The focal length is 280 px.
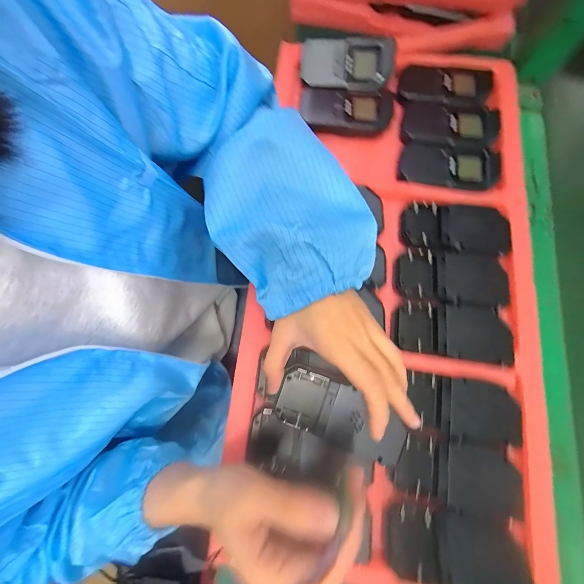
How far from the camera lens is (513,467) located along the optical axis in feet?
0.852

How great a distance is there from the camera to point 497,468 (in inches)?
10.19

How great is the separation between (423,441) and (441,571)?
0.094m

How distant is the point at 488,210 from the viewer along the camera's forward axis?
0.316 metres

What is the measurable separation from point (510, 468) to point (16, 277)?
0.418 m

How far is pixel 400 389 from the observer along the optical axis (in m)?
0.235

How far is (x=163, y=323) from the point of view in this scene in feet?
1.025

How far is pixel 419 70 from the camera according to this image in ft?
1.175

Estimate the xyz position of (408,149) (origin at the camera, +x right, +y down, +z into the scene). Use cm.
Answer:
(14.2, -17.3, 34.2)

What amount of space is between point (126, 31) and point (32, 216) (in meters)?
0.143

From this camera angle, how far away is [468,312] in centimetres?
29.4

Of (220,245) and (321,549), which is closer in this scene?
(321,549)

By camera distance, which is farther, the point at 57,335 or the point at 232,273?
the point at 232,273

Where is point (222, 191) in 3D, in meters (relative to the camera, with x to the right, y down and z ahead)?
(-0.064, -0.091, 0.256)

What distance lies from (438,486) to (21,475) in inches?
13.05

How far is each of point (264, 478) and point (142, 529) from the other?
0.446 ft

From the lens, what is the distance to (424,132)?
34.5 cm

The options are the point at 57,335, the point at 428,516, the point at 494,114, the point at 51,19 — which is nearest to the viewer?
the point at 51,19

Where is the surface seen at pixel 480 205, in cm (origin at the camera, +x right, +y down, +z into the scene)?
(21.6, -9.9, 32.2)

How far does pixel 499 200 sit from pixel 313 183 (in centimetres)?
22.8

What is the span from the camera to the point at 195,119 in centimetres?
26.3

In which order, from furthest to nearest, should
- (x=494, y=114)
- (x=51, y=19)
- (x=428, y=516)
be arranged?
(x=494, y=114), (x=428, y=516), (x=51, y=19)
